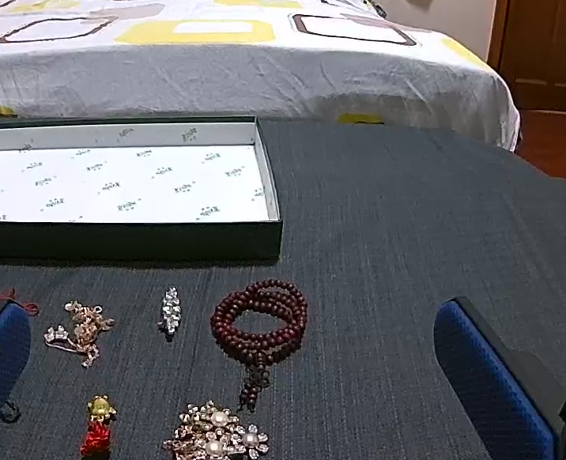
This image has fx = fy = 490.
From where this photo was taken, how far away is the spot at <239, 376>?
29.2 centimeters
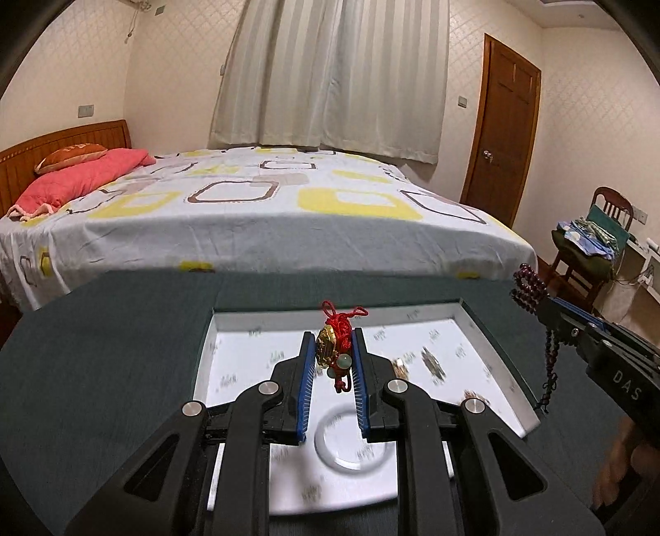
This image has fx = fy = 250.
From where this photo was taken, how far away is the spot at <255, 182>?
67.0 centimeters
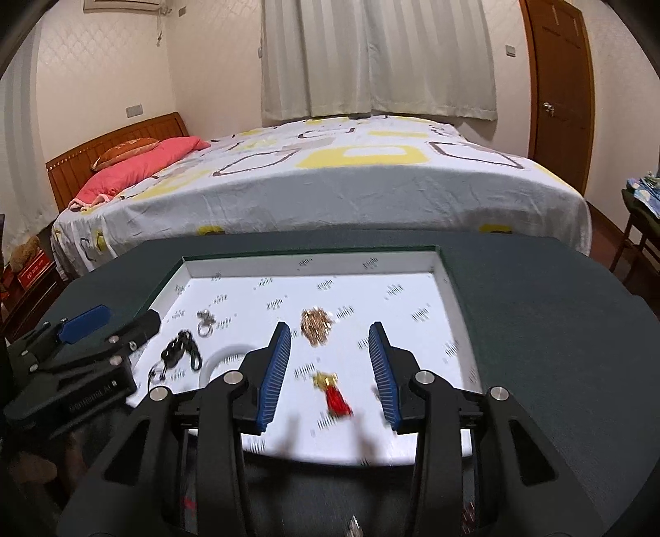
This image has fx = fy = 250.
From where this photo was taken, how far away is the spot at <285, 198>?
45.2 centimeters
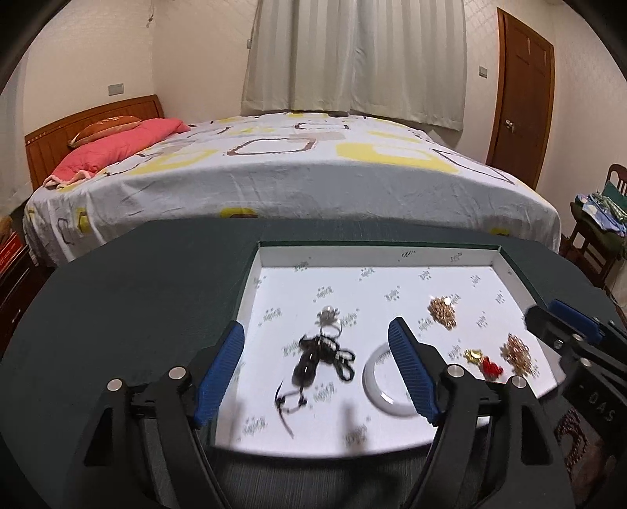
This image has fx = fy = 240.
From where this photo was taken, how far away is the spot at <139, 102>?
117.3 centimeters
